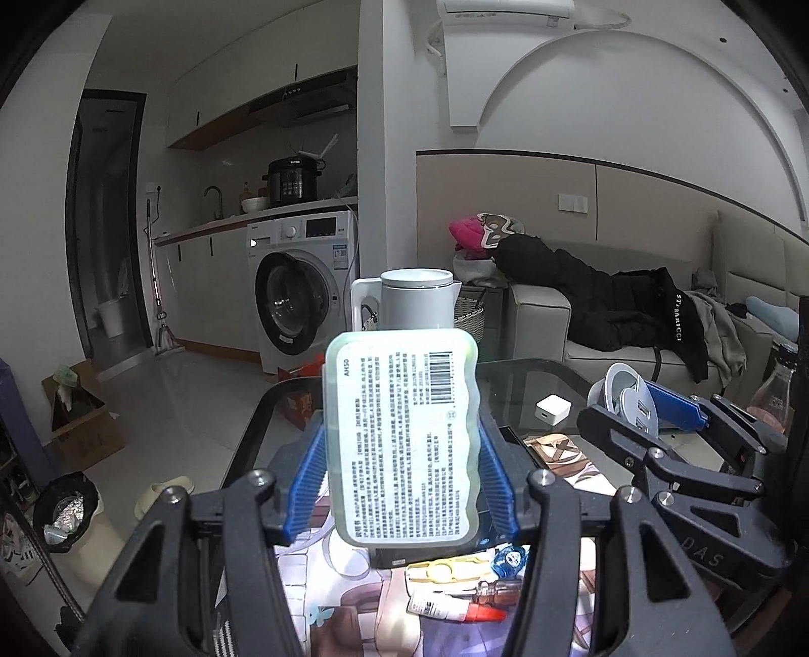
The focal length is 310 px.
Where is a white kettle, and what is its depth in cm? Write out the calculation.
Pixel: (411, 297)
Opposite edges: (351, 300), (457, 297)
Span in the image = √((457 - 351)² + (300 - 297)²) = 106 px
True span ≈ 19.0 cm
Depth = focal length × true span / span in the image = 310 × 19.0 / 106 = 55.6 cm
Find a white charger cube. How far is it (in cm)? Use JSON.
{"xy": [551, 409], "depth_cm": 46.9}
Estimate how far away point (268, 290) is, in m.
1.40
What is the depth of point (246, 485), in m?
0.07
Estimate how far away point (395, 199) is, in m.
1.31
